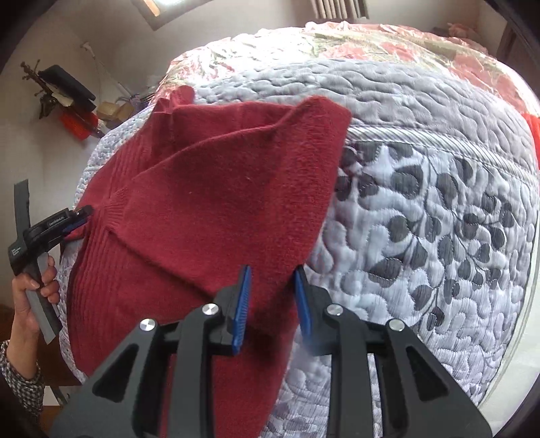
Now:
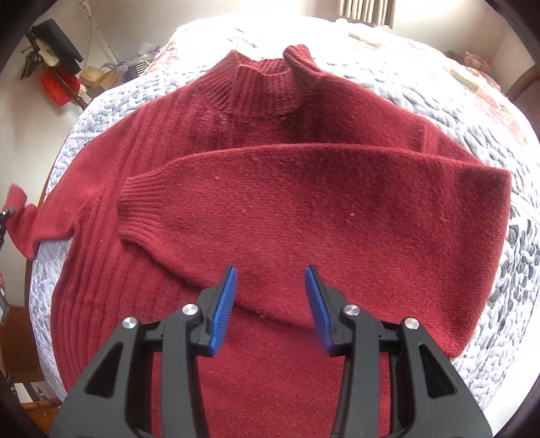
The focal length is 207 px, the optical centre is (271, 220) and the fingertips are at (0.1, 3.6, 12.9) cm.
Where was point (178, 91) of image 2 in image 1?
[136, 134]
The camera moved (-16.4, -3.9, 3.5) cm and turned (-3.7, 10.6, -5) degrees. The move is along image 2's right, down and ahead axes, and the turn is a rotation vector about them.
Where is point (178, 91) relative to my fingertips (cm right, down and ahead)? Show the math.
Match in image 1: (136, 134)
Lens distortion: too large to triangulate
Depth by eye ~ 19.8 cm
Right of the camera ~ -11.4 cm
Down from the camera ~ -15.8 cm
Offset = (right, down, depth) - fingertips = (-11.4, -15.8, 19.8) - (0.1, 3.6, 12.9) = (-11.5, -19.4, 6.9) cm
Would closing now pinch that exact spot? no
